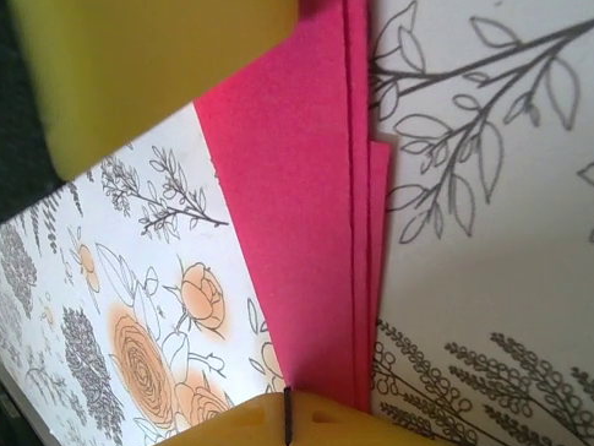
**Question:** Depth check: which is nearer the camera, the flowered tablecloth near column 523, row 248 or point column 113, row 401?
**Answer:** flowered tablecloth near column 523, row 248

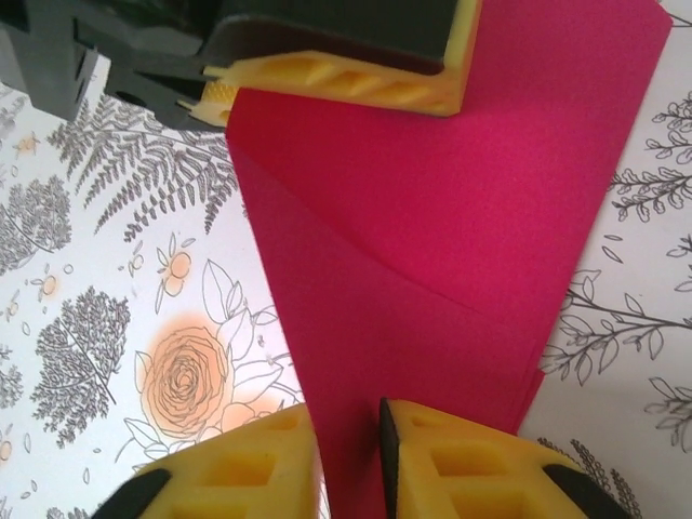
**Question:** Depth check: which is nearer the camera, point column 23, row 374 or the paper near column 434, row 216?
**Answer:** paper near column 434, row 216

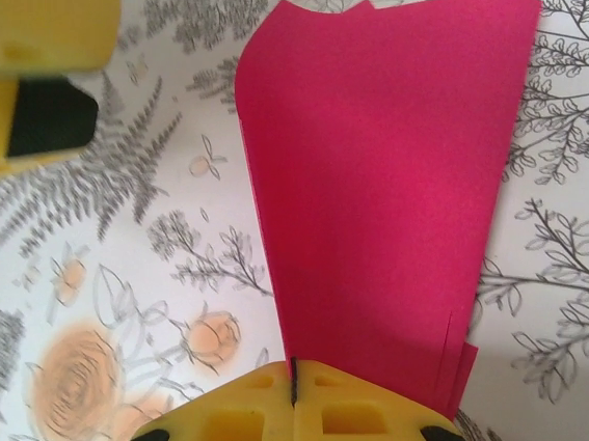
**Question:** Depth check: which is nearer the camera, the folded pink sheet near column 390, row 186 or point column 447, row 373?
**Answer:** point column 447, row 373

